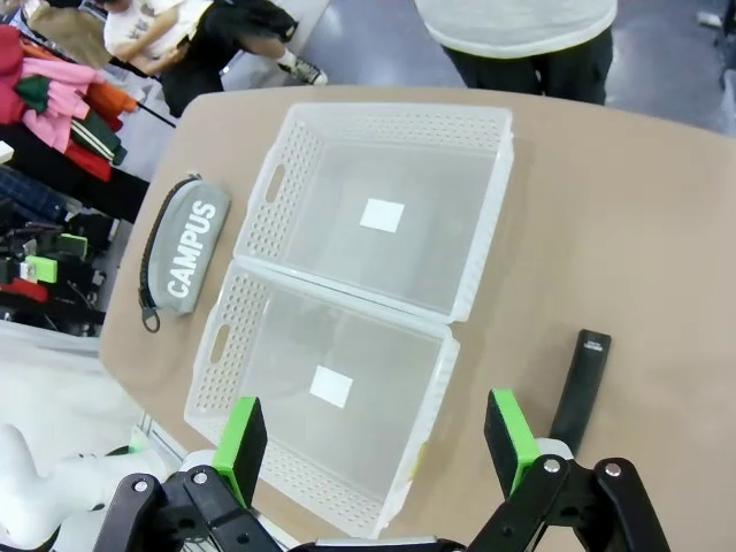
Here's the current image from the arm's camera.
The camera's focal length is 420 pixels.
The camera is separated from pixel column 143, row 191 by 1724 mm.
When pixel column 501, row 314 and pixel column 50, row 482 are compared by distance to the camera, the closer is pixel column 501, row 314.
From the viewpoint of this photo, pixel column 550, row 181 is 401 mm away.
